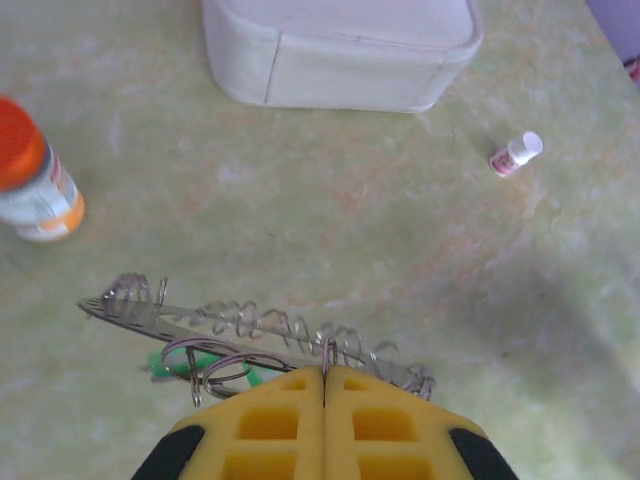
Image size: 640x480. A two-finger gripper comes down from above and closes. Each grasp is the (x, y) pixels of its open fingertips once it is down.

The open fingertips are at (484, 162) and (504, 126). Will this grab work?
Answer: No

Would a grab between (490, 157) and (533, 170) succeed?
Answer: Yes

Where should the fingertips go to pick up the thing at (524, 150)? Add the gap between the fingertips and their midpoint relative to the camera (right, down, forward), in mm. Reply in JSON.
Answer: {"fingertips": [[497, 138], [525, 174]], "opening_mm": 49, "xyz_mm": [211, -92, 431]}

